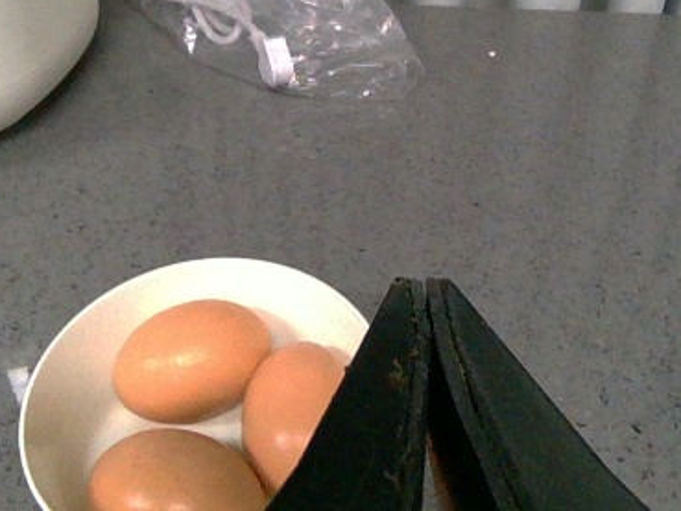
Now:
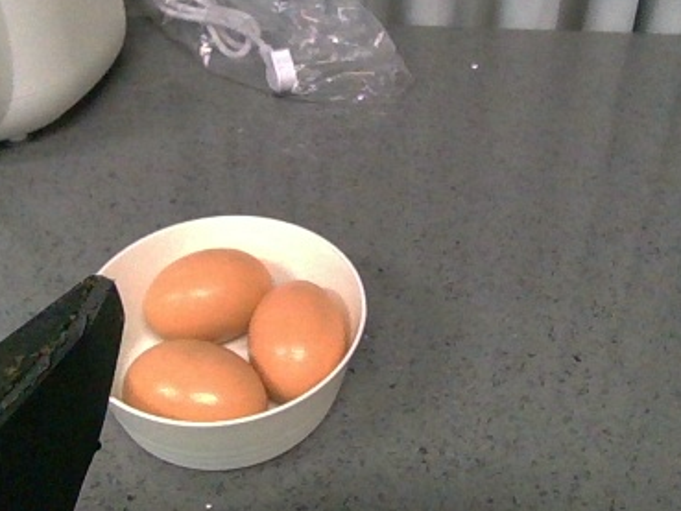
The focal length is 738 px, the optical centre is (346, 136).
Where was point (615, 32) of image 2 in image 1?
[644, 13]
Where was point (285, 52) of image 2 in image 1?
[280, 41]
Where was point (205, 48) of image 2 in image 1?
[190, 34]
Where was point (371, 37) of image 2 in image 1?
[378, 23]
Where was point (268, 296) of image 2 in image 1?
[266, 362]
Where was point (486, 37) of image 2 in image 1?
[503, 20]
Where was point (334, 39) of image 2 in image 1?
[336, 26]
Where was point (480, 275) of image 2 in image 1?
[514, 318]
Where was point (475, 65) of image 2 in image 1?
[492, 52]
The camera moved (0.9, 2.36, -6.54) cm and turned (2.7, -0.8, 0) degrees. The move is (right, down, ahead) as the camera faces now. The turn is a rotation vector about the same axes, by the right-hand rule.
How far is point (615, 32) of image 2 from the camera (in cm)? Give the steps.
Match in image 1: (644, 13)
Lens distortion: small
Without the rotation = (644, 13) rotated by (-2.7, 0.8, 0) degrees = (654, 48)
Shift in x = 654 - 615 = 39 px
Pixels from centre = 654 - 346 = 308 px
Depth = (focal length · move right - pixels from centre · move ahead) / shift = (738 · 0.9 - 308 · (-6.54)) / 39 = (664.2 - (-2014.32)) / 39 = 2678.52 / 39 = 68.7 cm
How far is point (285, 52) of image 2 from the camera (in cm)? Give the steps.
Match in image 1: (280, 41)
Lens distortion: small
Without the rotation = (280, 41) rotated by (-2.7, 0.8, 0) degrees = (291, 76)
Shift in y = 76 - 52 = 24 px
Pixels from centre = 76 - 136 = -60 px
Depth = (focal length · move down - pixels from centre · move ahead) / shift = (738 · 2.36 - (-60) · (-6.54)) / 24 = (1741.68 - 392.4) / 24 = 1349.28 / 24 = 56.2 cm
